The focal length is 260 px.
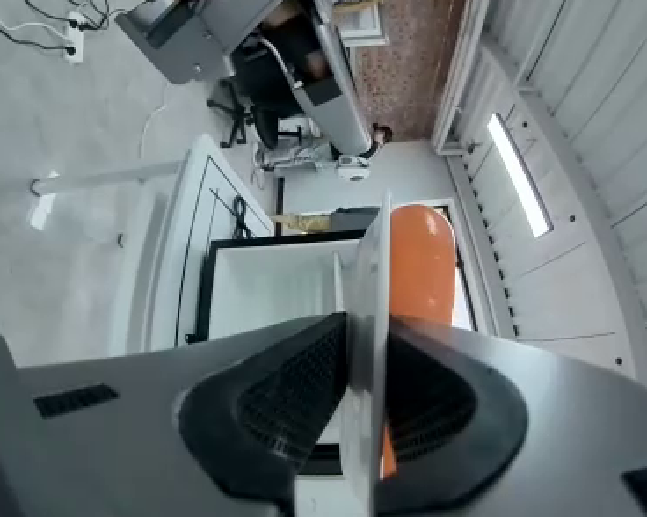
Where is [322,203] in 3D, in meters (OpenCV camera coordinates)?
(-0.021, -0.810, 3.884)

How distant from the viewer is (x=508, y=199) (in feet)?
8.191

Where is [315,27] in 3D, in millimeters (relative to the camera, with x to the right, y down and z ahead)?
(-8, -125, 111)

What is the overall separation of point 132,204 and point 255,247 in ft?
3.615

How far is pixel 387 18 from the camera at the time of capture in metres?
1.910

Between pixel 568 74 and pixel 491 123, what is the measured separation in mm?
811

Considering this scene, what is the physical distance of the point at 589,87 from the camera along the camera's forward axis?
1.015 m

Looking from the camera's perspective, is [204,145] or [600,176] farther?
[600,176]

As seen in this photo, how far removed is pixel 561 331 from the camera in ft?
6.380

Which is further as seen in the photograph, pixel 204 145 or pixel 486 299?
pixel 486 299

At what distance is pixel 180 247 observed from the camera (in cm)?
53.9

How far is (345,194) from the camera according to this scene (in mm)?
3856

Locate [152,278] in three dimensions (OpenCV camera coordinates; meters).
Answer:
(-0.341, 0.054, 0.507)

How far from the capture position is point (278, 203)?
12.487ft

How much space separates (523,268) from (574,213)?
1.023 metres

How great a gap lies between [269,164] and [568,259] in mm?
3221

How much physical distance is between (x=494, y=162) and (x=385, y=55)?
1.841 m

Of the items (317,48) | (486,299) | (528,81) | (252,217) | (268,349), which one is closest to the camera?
(268,349)

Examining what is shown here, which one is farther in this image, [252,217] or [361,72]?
[361,72]

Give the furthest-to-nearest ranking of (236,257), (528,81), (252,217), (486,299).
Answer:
(486,299) → (528,81) → (252,217) → (236,257)

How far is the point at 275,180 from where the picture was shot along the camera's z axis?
3.739 m

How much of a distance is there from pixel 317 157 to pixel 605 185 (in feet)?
9.313

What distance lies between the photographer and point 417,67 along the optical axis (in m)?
2.481
